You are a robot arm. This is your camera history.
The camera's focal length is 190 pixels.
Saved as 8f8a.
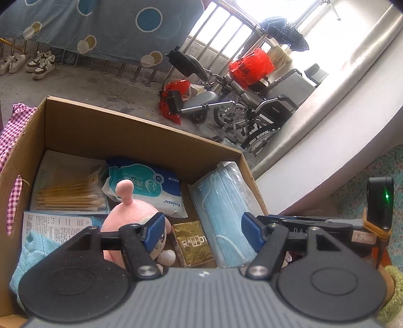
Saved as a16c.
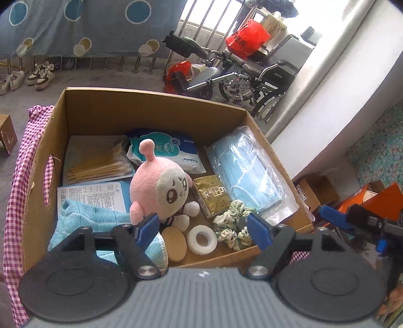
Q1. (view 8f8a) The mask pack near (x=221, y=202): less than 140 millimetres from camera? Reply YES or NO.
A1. NO.

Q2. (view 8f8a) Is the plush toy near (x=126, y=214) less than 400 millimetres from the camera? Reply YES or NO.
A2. YES.

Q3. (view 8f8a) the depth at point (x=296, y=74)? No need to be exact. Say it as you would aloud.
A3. One thousand three hundred fifty-two millimetres.

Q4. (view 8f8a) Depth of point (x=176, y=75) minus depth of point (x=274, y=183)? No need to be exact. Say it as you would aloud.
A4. Five hundred twenty-two millimetres.

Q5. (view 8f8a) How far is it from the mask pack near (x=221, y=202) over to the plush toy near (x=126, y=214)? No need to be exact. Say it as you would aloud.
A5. One hundred ninety-two millimetres.

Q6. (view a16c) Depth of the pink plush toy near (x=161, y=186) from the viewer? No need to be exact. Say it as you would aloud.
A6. Two hundred forty-six millimetres.

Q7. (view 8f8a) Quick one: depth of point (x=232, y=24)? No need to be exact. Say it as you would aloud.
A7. One thousand two hundred ninety-two millimetres.

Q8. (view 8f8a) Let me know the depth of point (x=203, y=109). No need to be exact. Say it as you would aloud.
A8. One thousand sixty-six millimetres.

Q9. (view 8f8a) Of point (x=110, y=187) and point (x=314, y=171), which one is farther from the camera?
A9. Point (x=314, y=171).

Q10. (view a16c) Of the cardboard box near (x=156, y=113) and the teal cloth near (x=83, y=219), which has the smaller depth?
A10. The teal cloth.

